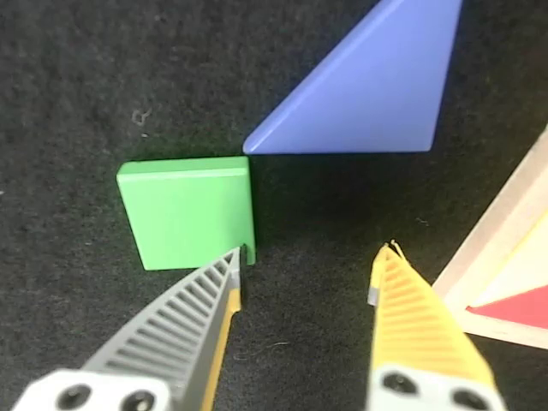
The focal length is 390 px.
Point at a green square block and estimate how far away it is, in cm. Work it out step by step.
Pixel: (189, 211)
Edge pixels: (128, 217), (251, 208)
Size in pixels = sqrt((251 - 128)**2 + (217 - 208)**2) = 123 px
True size ~ 3.5 cm
Depth = focal length * true size / size in pixels = 390 * 3.5 / 123 = 11.1 cm
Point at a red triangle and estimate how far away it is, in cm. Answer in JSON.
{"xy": [526, 308], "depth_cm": 13.7}
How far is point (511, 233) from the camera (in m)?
0.12
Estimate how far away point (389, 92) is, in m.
0.09
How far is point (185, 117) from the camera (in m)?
0.10
